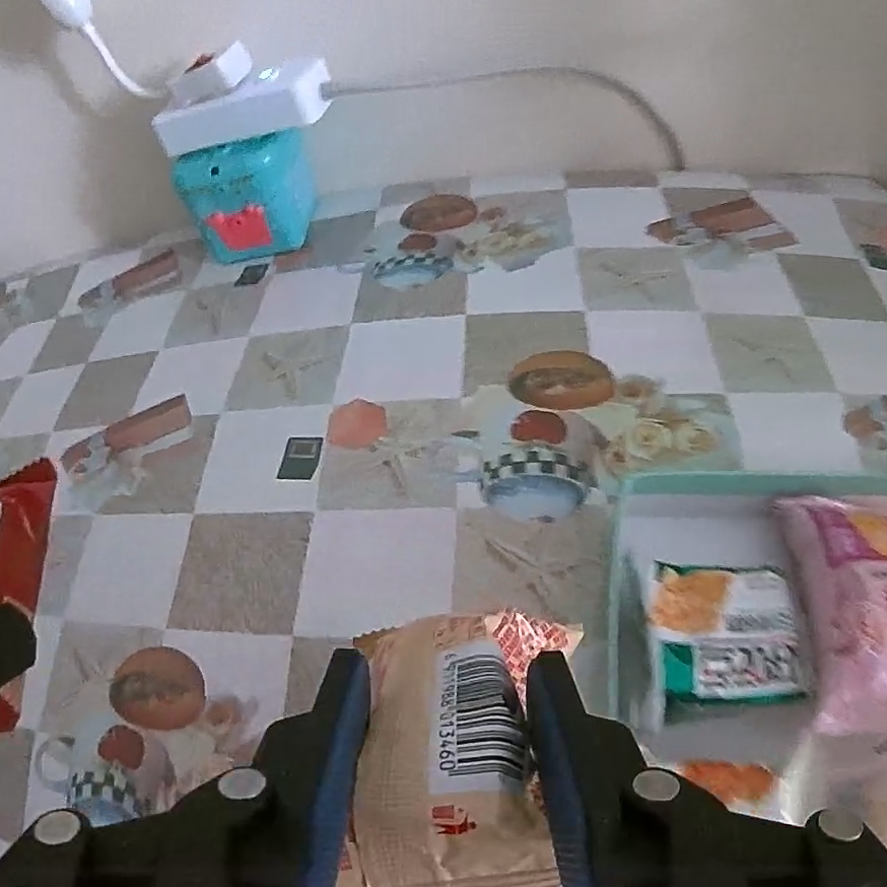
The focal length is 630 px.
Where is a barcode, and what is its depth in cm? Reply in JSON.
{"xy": [482, 737], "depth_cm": 9.9}
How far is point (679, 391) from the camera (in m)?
0.288
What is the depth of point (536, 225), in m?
0.372
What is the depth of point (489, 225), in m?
0.379
